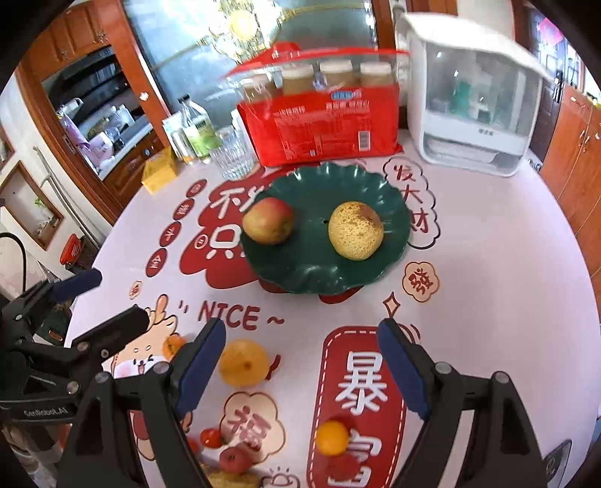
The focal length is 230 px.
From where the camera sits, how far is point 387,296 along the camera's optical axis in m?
0.257

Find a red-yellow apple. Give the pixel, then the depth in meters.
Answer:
(268, 220), 0.282 meters

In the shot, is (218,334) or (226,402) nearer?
(218,334)

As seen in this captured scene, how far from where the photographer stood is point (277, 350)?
0.249 metres

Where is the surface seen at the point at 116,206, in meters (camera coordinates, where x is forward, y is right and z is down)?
(1.019, -1.106, -0.312)

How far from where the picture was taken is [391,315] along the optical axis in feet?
0.798

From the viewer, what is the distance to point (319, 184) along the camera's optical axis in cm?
36.9

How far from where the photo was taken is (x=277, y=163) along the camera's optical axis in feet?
1.414

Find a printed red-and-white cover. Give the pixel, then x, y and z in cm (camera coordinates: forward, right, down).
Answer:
(488, 263), at (24.3, 26.4, 0.7)

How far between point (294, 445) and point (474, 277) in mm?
297

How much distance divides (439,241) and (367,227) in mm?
127

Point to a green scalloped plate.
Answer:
(323,180)

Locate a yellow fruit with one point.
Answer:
(243,362)

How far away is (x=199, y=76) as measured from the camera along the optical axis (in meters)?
0.427

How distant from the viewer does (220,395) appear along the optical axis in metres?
0.227

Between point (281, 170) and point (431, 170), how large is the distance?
0.968ft

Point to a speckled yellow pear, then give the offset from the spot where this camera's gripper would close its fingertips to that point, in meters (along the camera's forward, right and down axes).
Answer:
[356,230], offset (0.115, 0.059, -0.067)

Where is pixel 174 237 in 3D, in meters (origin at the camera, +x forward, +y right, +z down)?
(0.399, -0.248, -0.042)

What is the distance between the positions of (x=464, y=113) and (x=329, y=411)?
48.6 centimetres

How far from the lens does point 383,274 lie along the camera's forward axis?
0.896ft

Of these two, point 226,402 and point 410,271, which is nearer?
point 226,402

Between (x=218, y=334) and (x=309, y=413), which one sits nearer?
(x=218, y=334)
